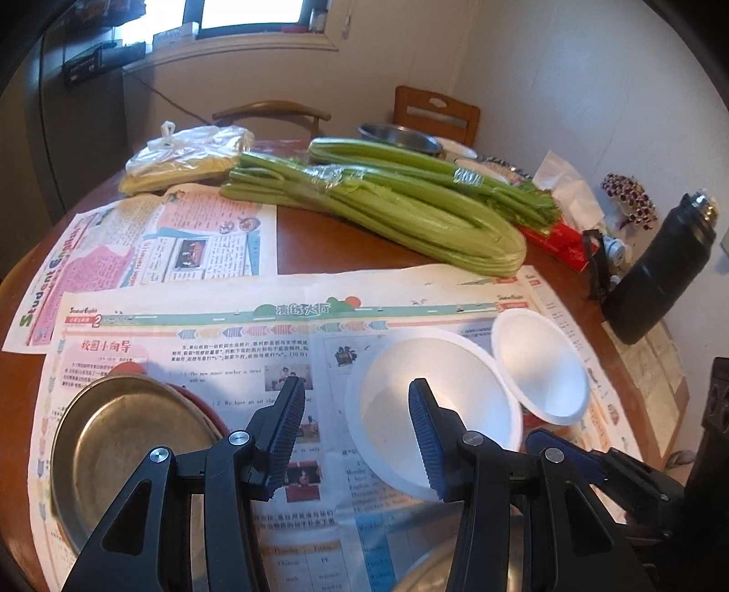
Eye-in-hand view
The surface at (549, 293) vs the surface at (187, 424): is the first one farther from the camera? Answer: yes
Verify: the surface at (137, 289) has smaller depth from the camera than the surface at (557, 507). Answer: no
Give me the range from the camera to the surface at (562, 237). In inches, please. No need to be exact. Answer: around 14 inches
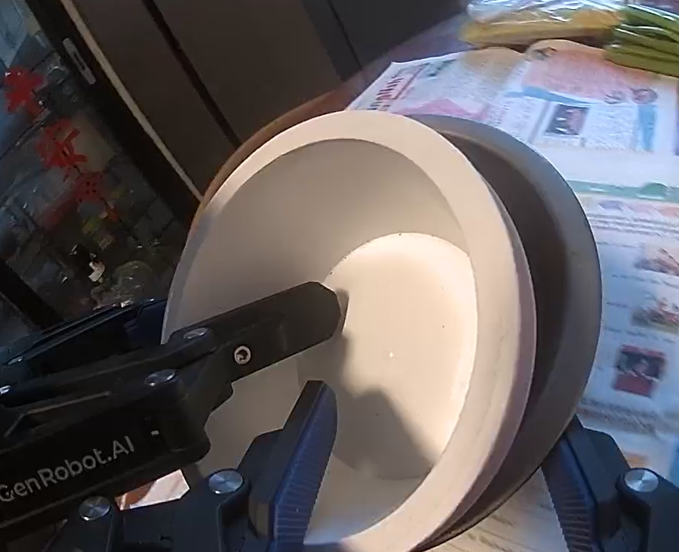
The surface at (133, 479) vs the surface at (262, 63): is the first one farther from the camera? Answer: no
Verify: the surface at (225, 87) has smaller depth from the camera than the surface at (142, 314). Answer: no
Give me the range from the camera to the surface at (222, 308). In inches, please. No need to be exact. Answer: around 6 inches
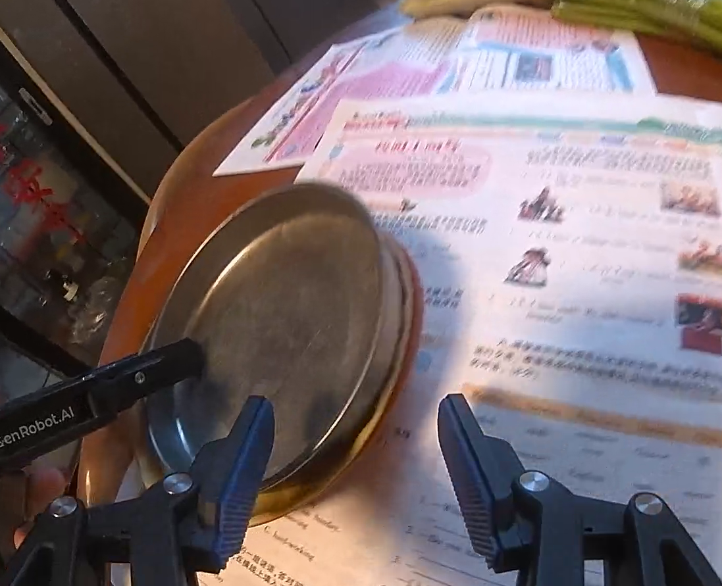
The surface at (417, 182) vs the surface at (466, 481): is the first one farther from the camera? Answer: yes
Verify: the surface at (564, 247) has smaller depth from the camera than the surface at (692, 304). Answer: no
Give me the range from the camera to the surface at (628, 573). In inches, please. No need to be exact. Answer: around 2 inches
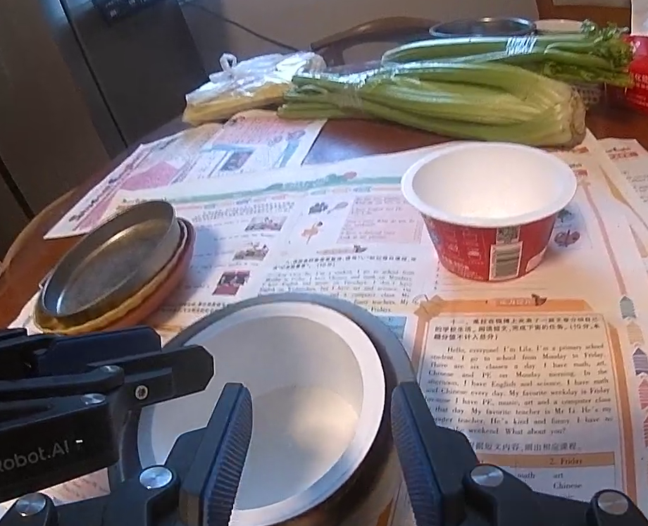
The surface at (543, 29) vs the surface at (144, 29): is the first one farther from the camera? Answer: no
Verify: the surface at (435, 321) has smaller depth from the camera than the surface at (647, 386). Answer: no
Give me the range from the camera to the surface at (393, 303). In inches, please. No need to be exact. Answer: around 10 inches
